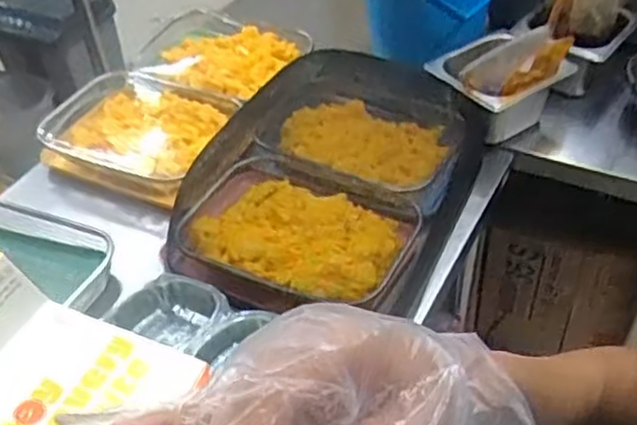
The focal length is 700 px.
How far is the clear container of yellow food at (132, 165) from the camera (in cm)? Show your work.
Opposite edges: (41, 160), (238, 105)
True size: about 32.0 cm
Apparent size = sqrt((238 - 41)^2 + (160 - 105)^2) = 205 px
Depth = focal length * true size / apparent size = 700 * 32.0 / 205 = 109.3 cm
